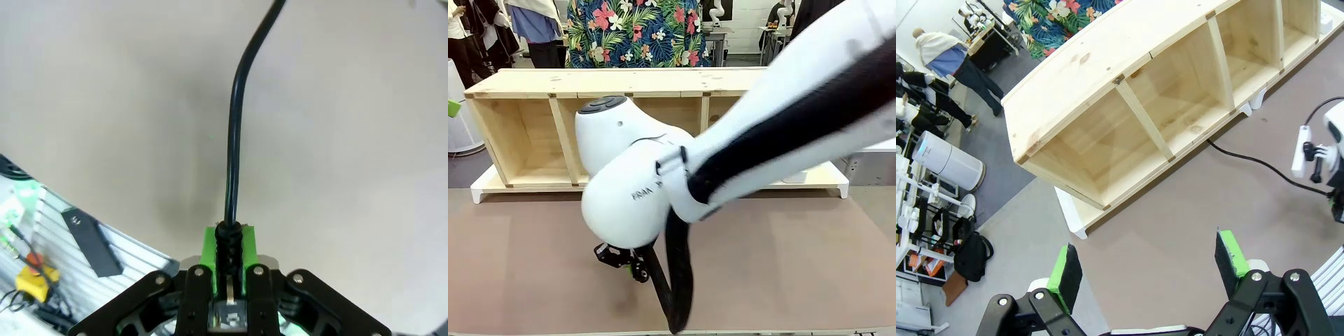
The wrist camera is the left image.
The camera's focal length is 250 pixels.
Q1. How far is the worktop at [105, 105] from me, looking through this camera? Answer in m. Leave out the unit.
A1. 0.19

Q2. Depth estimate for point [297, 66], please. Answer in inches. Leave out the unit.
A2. 7

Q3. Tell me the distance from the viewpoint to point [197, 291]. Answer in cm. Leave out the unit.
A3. 9

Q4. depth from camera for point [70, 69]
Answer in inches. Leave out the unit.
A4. 7

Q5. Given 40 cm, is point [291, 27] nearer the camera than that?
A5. Yep

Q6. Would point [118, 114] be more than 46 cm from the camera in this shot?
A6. Nope

